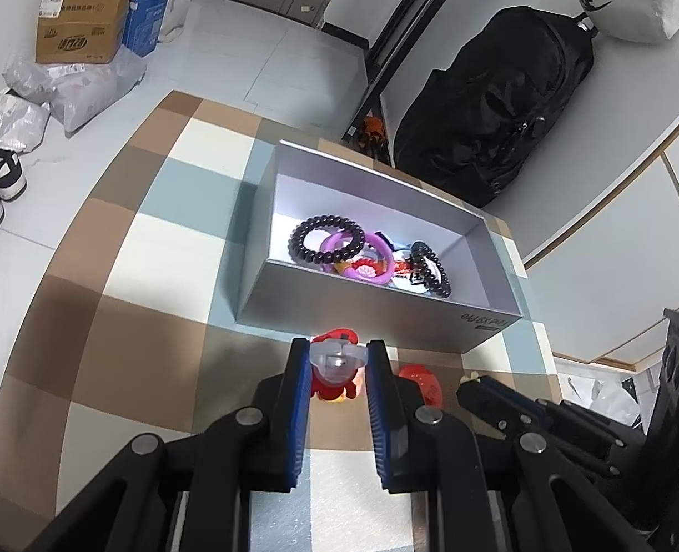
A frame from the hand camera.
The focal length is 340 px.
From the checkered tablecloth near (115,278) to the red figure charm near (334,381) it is 0.14 meters.
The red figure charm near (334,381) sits 0.12 meters from the camera.
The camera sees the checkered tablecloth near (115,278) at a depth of 0.16 meters.
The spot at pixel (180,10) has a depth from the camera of 1.00 meters.
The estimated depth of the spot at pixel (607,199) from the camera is 0.38 meters.
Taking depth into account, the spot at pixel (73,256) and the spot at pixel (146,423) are 0.10 meters apart.
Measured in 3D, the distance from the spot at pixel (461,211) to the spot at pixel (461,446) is 0.22 meters.
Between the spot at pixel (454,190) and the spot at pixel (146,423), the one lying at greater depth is the spot at pixel (454,190).
